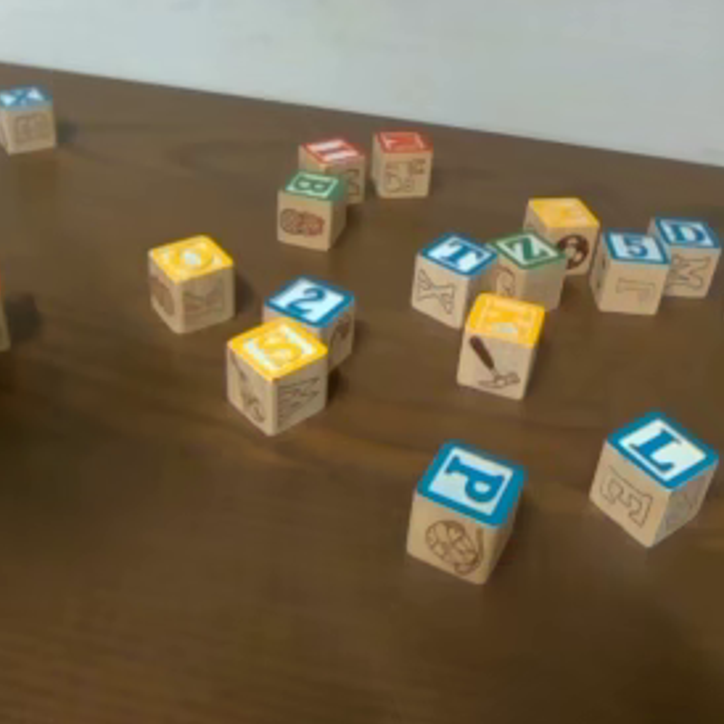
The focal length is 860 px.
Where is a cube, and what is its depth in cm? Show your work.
Location: (463, 508)
Endpoints: (441, 567), (486, 454)
Span in pixels = √((486 - 441)² + (567 - 454)²) = 122 px
Actual span ≈ 4.1 cm
Depth = focal length × actual span / span in pixels = 860 × 4.1 / 122 = 28.9 cm
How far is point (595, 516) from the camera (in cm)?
32.1
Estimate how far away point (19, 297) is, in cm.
40.6
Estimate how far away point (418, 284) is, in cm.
41.5
